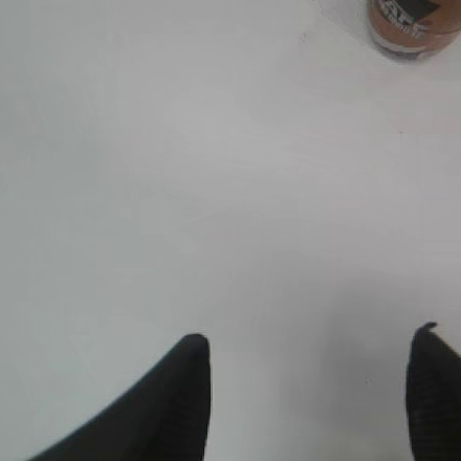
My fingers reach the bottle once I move 0.055 m right, 0.076 m up and 0.184 m forward.
